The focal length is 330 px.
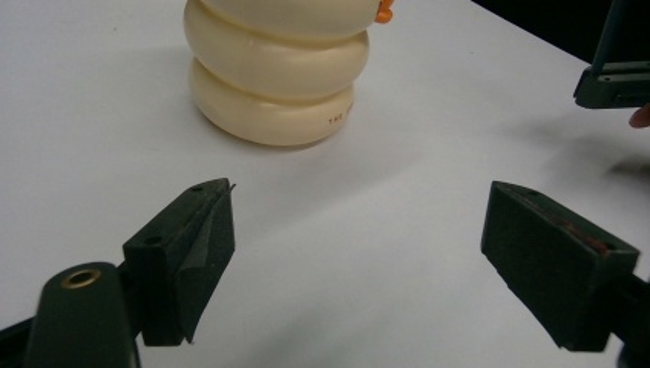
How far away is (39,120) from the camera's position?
17.3 centimetres

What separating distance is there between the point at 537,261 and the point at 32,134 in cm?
22.0

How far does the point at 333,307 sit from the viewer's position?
0.462 feet

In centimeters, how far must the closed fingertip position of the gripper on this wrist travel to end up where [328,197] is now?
7.0

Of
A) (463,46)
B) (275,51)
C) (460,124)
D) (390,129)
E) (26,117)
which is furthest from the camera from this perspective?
(463,46)

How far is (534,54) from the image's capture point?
0.43 meters

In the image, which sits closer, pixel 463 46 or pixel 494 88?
pixel 494 88

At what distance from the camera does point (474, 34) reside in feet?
1.42

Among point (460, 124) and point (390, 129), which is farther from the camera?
point (460, 124)

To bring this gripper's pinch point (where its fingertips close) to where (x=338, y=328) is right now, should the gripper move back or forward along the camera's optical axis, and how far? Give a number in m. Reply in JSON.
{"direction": "forward", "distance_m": 0.021}

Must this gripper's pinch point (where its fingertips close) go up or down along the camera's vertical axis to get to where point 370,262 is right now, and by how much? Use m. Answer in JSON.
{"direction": "down", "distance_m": 0.030}

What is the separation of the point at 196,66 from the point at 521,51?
426 millimetres

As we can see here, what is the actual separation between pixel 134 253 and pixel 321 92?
13.1 centimetres

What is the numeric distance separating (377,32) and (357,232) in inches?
10.66

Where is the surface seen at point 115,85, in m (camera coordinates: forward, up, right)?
(0.207, 0.062, -0.131)

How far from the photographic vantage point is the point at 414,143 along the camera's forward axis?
0.775 ft

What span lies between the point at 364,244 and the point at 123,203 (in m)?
0.12

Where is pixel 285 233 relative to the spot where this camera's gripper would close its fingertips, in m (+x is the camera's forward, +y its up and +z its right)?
(0.047, -0.016, -0.029)

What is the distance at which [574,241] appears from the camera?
6.7 centimetres

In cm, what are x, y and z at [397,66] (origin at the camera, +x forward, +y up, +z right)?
(31.5, 11.2, 6.9)

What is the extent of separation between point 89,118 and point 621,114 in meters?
0.49

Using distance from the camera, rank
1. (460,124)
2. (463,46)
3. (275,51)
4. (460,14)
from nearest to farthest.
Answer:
(275,51) < (460,124) < (463,46) < (460,14)

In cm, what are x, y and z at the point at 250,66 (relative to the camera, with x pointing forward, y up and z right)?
(15.6, 5.5, -3.5)

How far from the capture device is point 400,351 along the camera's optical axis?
134 mm

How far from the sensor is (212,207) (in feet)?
0.28

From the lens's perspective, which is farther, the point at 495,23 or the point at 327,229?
the point at 495,23

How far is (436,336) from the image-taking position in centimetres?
14.2
